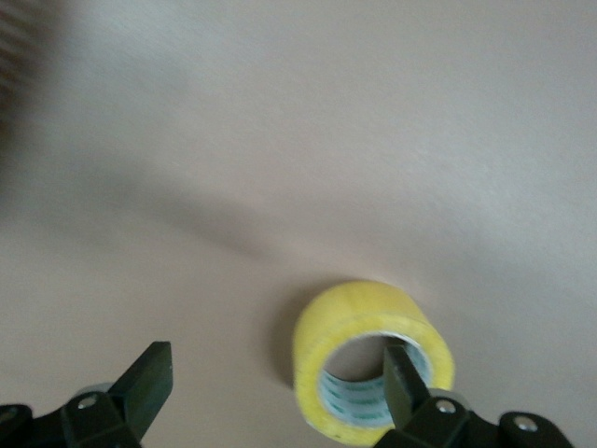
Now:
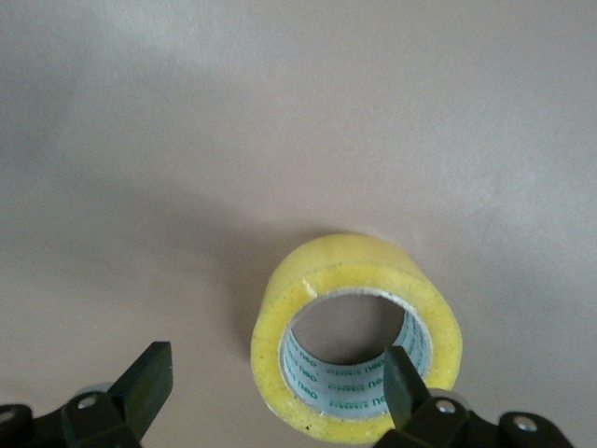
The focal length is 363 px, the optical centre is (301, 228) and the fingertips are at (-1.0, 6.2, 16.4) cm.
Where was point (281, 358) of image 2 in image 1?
[318, 385]
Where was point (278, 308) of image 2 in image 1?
[317, 349]
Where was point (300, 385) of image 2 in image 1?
[330, 403]
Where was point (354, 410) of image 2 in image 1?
[372, 419]
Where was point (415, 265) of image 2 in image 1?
[417, 307]
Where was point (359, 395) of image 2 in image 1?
[374, 407]
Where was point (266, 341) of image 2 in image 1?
[307, 373]
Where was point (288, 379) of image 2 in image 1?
[322, 400]
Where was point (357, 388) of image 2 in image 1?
[372, 401]
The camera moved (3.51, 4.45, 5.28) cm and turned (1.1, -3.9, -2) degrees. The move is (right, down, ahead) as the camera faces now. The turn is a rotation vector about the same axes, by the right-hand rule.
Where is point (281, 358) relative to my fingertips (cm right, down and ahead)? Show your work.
Match in image 1: (318, 385)
Lens distortion: small
With the camera's turn undone = (318, 385) rotated by (-1.1, 3.9, 2) degrees = (337, 395)
Parallax in x = 337 - 281 = 56 px
Pixels from centre = 337 - 301 = 36 px
Depth = (focal length · move right - pixels from centre · move ahead) / parallax = (363 · 3.51 - 36 · 5.28) / 56 = (1274.13 - 190.08) / 56 = 1084.05 / 56 = 19.4 cm
Right of the camera = (x - centre x) · depth / focal length = (281 - 301) · 19.4 / 363 = -1.1 cm
Down from the camera = (y - centre y) · depth / focal length = (358 - 228) · 19.4 / 363 = 6.9 cm
Offset = (right, down, depth) - fingertips = (-1.1, 6.9, 19.4) - (-1.0, 6.2, 16.4) = (-0.1, 0.7, 3.0) cm
Would closing now pinch that exact spot? no
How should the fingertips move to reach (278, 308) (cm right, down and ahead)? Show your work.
Match in image 1: (317, 349)
Lens distortion: small
With the camera's turn undone = (317, 349) rotated by (-1.1, 3.9, 2) degrees = (338, 358)
Parallax in x = 338 - 278 = 60 px
Pixels from centre = 338 - 301 = 37 px
Depth = (focal length · move right - pixels from centre · move ahead) / parallax = (363 · 3.51 - 37 · 5.28) / 60 = (1274.13 - 195.36) / 60 = 1078.77 / 60 = 18.0 cm
Right of the camera = (x - centre x) · depth / focal length = (278 - 301) · 18.0 / 363 = -1.1 cm
Down from the camera = (y - centre y) · depth / focal length = (308 - 228) · 18.0 / 363 = 4.0 cm
Offset = (right, down, depth) - fingertips = (-1.1, 4.0, 18.0) - (-1.0, 6.2, 16.4) = (-0.1, -2.2, 1.6) cm
Would closing now pinch that exact spot? no
